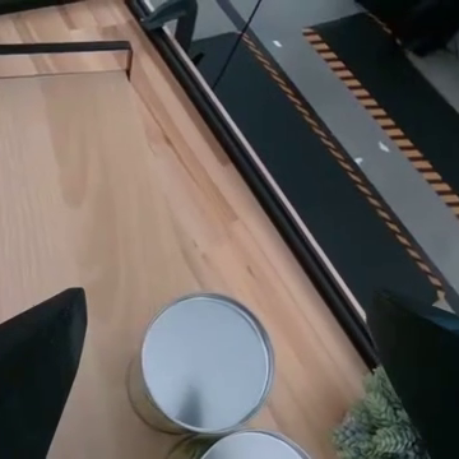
For the jaws to reach the small green plant at (383, 421), they need to travel 16cm to the right, 23cm down and 18cm forward.
